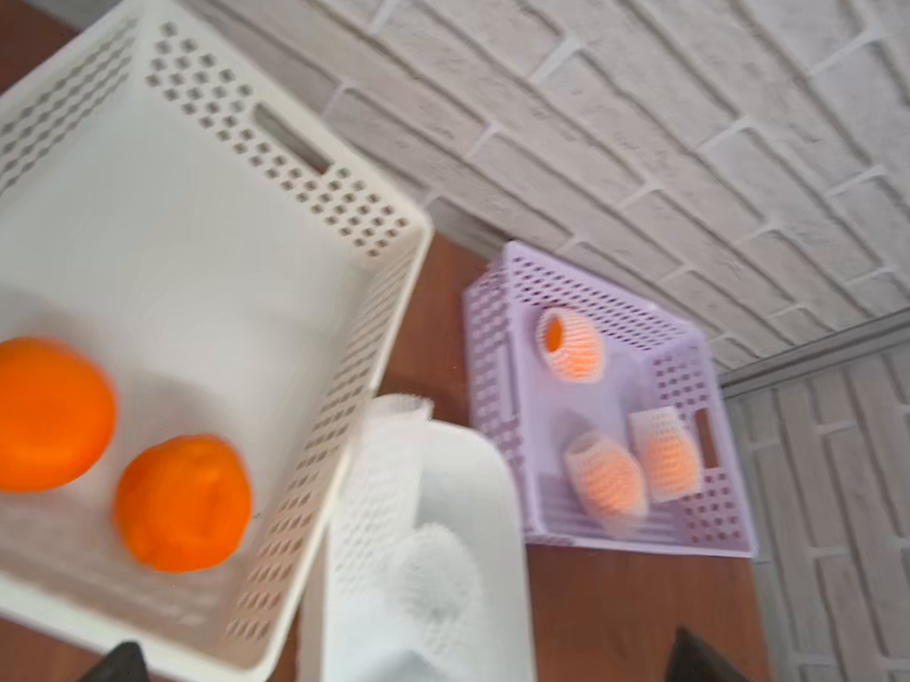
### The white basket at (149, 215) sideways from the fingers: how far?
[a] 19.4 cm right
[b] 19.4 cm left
b

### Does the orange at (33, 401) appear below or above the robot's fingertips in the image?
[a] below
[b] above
b

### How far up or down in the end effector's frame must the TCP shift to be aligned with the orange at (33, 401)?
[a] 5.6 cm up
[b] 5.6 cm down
b

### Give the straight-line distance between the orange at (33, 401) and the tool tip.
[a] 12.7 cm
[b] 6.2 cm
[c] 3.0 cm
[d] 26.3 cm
d

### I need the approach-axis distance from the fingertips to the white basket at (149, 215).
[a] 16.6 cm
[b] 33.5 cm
b

